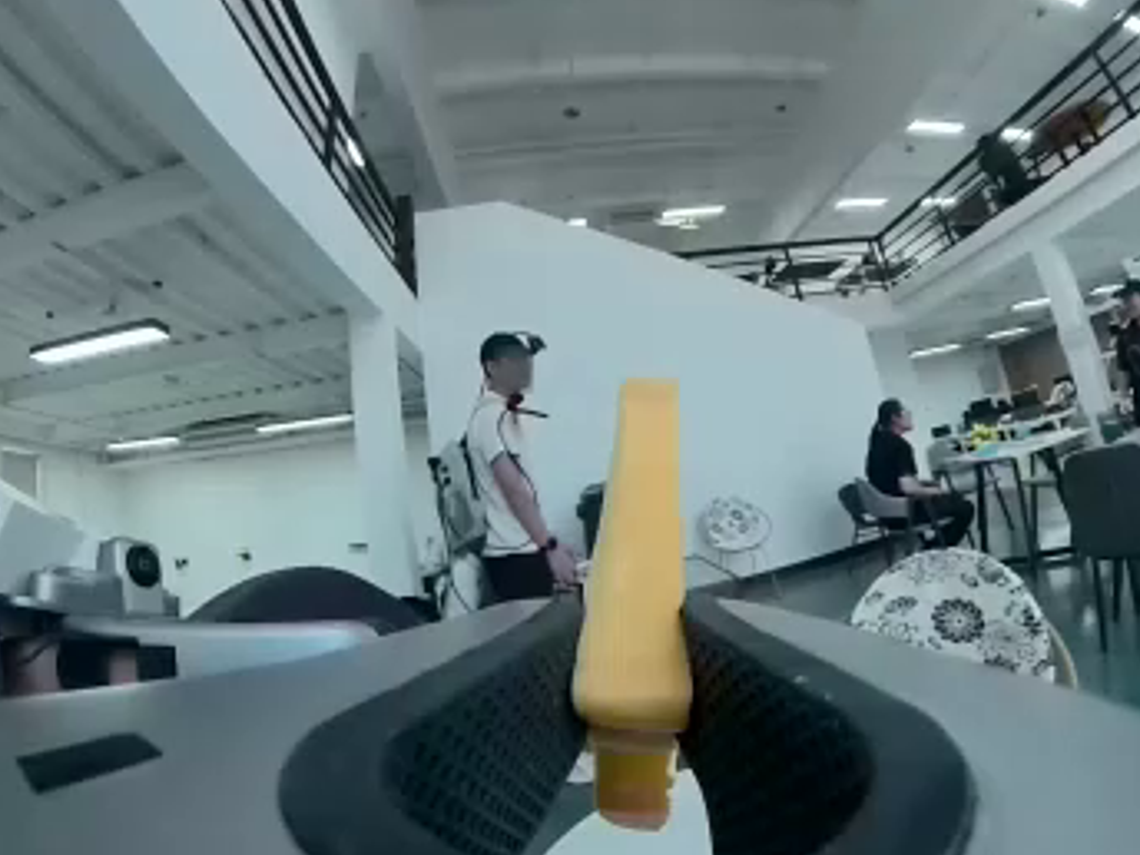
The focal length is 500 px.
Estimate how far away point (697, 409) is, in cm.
375.1
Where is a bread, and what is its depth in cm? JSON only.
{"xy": [634, 555], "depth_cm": 11.5}
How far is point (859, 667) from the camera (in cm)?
7.1
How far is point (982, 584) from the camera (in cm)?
73.7
